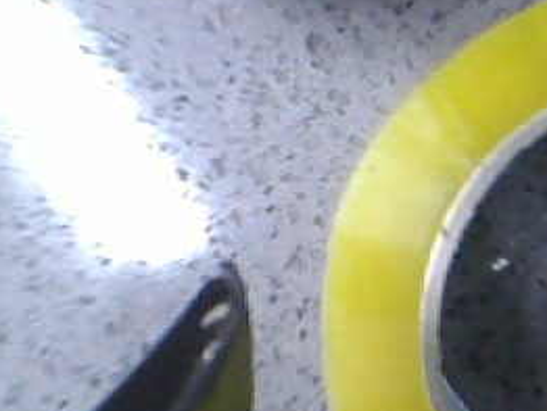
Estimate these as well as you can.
- the point at <259, 341> distance to camera: 20.8 cm.
- closer to viewer the point at <439, 205> vs the point at <276, 42>: The point at <439, 205>.
- lens-to-point at <195, 99> distance: 20.2 cm.
- the point at <525, 245> camera range: 20.0 cm.
- sensor-to-point at <19, 78> distance: 20.4 cm.
- distance between the point at <19, 78> and the point at <195, 99>: 3.4 cm.
- camera-to-point at <230, 167> distance: 20.4 cm.
